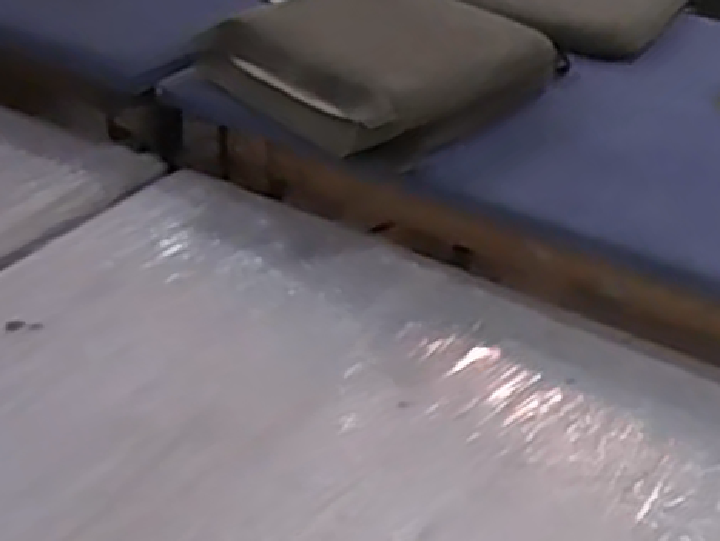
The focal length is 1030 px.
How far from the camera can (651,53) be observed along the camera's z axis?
191.1cm

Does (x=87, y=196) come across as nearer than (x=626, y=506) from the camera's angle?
No

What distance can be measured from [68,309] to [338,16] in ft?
2.04

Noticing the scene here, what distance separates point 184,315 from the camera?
1425 millimetres

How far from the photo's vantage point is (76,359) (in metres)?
1.33

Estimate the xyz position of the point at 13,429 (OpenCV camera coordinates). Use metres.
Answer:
(-0.391, 0.177, 1.237)

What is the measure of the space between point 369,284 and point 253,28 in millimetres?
459

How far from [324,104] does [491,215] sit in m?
0.30

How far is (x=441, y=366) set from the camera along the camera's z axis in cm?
137.3

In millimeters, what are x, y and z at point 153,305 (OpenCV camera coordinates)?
(-278, 45, 1440)

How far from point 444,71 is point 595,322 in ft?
1.52

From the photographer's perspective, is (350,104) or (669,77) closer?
(350,104)

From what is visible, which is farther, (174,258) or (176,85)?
(176,85)

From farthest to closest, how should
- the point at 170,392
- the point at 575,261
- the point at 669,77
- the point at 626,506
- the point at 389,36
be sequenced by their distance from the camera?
the point at 669,77, the point at 389,36, the point at 575,261, the point at 170,392, the point at 626,506

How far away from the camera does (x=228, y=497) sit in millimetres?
1179

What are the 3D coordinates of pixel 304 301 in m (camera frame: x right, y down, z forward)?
(-0.076, 0.042, 1.474)

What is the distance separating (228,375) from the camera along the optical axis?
132.2 cm

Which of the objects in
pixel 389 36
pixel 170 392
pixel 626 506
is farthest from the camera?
pixel 389 36

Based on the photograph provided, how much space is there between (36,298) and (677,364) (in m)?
0.88

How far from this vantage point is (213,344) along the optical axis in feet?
4.53

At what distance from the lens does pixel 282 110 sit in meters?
1.61

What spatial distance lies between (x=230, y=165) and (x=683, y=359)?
0.83 metres

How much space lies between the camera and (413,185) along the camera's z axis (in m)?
1.53
